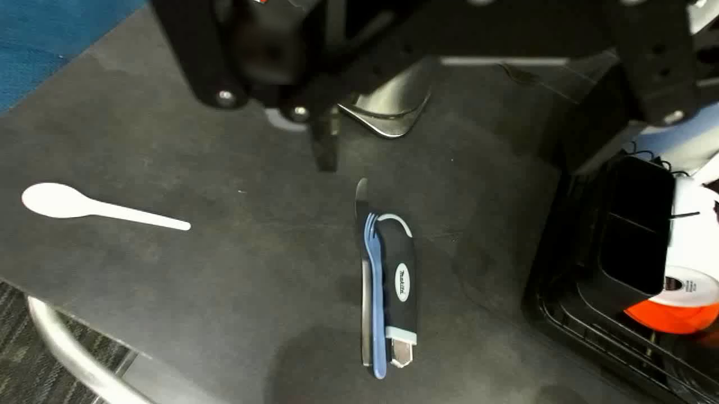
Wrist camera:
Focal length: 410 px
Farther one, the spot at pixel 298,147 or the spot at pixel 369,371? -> spot at pixel 298,147
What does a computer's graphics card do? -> It processes and produces the images shown on the screen.
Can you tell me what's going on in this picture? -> A robot gripper hangs over a dark table where a white spoon lies apart from a blue fork, a table knife and a black-handled utility knife, with a black rack off to the right.
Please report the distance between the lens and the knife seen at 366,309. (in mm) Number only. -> 396
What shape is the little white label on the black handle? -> The label is an oval.
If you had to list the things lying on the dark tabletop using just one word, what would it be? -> Utensils
